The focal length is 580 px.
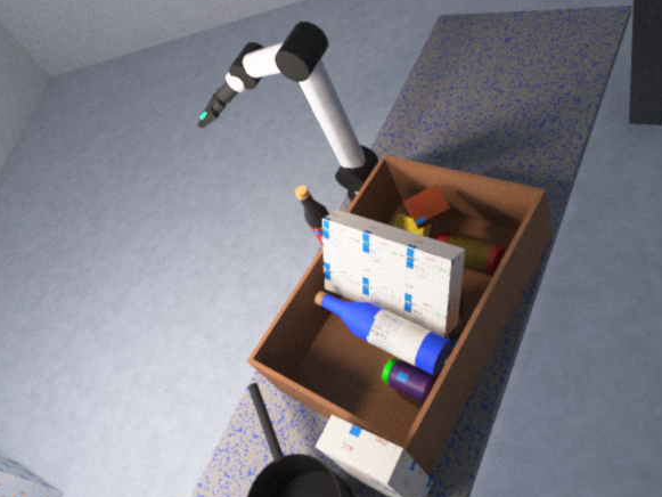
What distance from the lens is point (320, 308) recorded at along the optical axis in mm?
1400

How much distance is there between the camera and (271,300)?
2.521 meters

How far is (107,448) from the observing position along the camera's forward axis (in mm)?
2393

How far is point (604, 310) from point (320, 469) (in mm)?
1241

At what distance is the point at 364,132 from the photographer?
2903 millimetres

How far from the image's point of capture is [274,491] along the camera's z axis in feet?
3.971

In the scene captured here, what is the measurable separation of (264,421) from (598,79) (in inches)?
47.57

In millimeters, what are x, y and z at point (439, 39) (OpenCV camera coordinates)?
(344, -668, 1888)

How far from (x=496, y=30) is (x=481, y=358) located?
1.096 metres

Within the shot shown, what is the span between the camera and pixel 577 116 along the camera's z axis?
151.6 centimetres

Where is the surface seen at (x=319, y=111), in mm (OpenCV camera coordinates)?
(-27, -314, 1340)

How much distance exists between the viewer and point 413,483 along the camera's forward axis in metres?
1.055

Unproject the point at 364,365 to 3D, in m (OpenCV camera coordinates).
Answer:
(0.075, 0.266, 1.333)

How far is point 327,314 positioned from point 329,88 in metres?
0.532

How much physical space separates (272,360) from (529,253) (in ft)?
1.976

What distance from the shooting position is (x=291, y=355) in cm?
135.7

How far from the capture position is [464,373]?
1150mm
